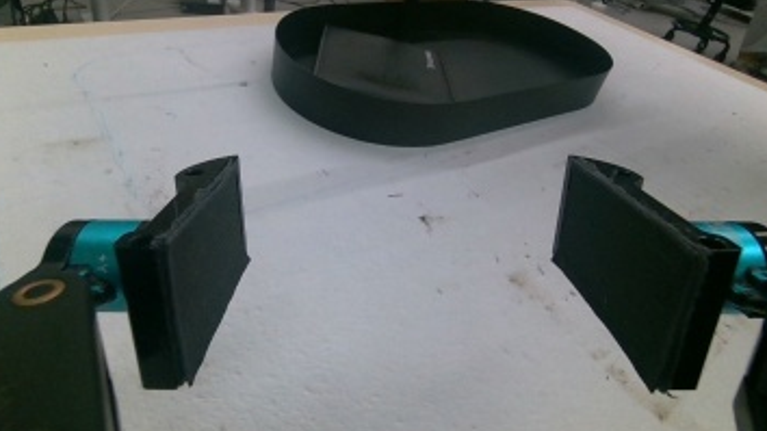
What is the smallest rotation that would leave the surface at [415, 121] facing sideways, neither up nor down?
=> Approximately 0 degrees.
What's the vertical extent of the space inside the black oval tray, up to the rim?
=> Approximately 29 mm.
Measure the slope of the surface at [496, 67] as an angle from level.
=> Approximately 2 degrees.
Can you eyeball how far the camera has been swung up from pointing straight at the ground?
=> Approximately 50 degrees.
